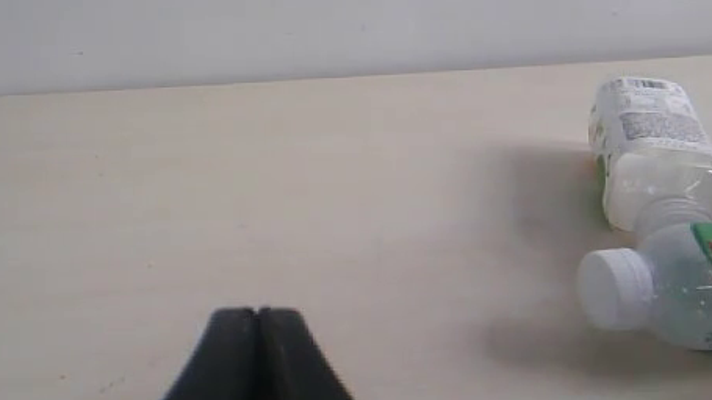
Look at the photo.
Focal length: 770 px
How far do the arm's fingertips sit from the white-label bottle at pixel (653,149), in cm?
roughly 42.6 centimeters
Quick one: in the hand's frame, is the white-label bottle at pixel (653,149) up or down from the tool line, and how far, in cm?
down: 8.7 centimeters
